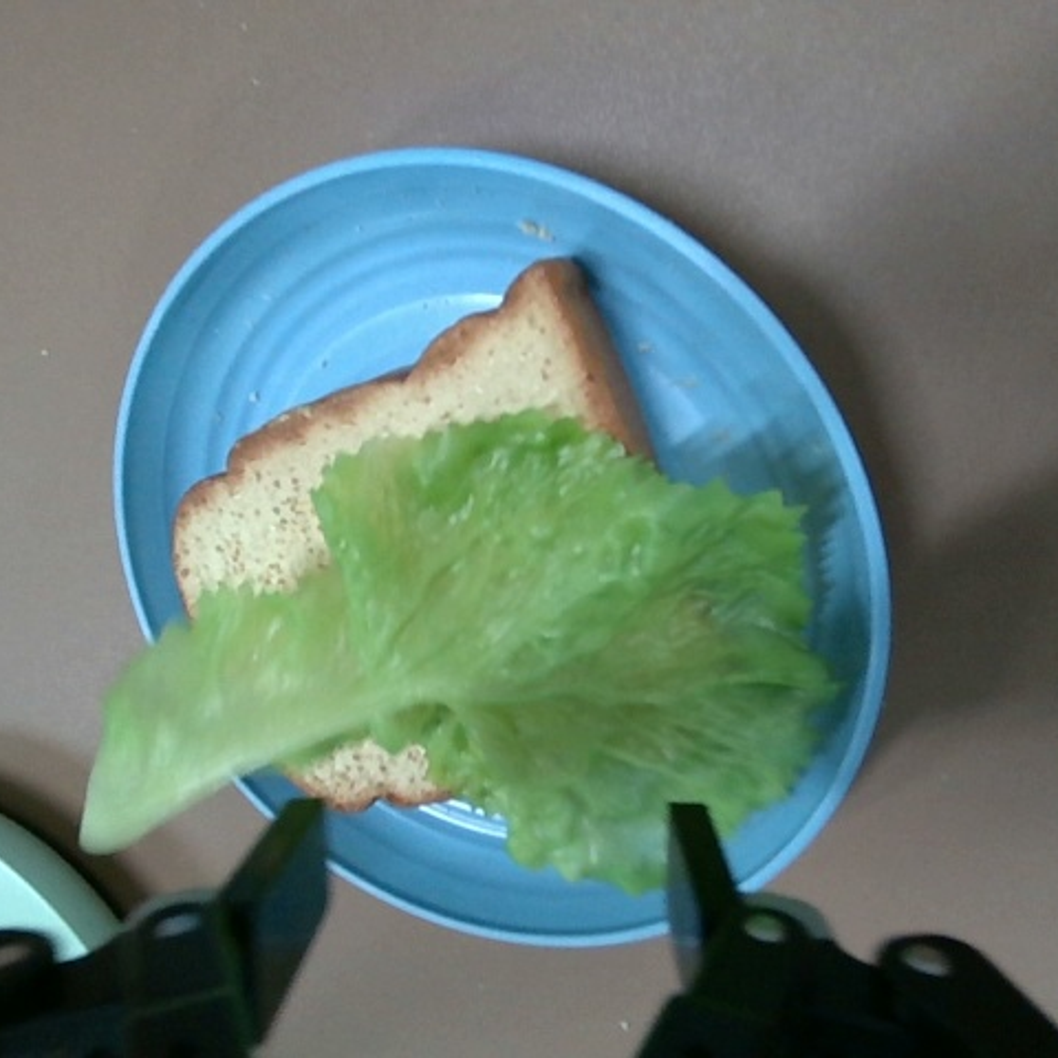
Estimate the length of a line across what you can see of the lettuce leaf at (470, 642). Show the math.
True size ≈ 13.8 cm
Edge pixels: (194, 622), (825, 669)
Apparent size = √((825 - 194)² + (669 - 622)²) = 633 px
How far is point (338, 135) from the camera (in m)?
0.205
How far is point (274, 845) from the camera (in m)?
0.138
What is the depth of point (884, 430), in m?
0.183
